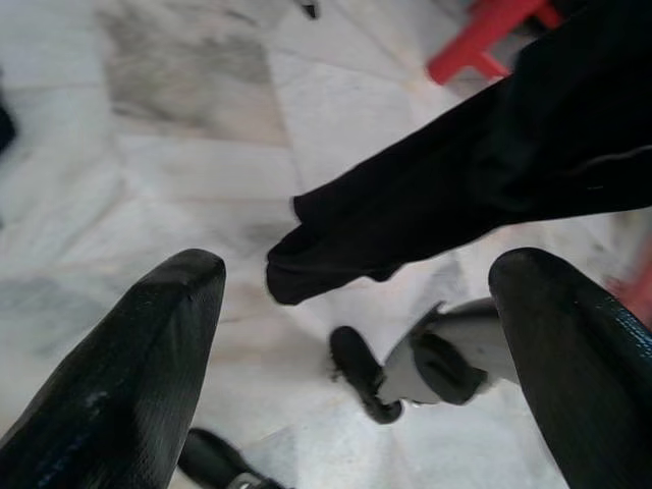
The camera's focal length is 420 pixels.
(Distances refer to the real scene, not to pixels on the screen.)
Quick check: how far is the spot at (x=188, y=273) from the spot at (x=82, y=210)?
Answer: ~64.9 centimeters.
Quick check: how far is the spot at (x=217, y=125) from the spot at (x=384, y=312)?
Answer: ~47.4 centimeters.
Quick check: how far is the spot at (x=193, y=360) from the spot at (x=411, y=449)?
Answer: ~76.5 centimeters.
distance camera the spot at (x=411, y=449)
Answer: ~73.7 centimeters.
